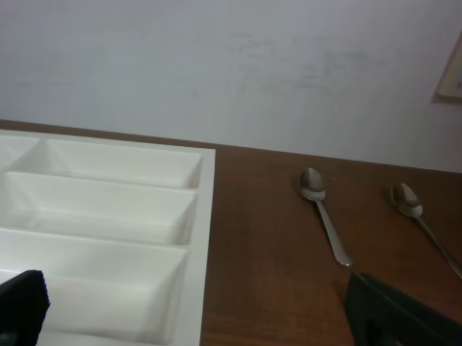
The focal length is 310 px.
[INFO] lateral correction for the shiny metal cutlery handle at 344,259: Right by 7 in
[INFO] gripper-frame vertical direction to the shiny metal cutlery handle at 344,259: Down
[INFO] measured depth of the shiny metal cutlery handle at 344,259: 14 in
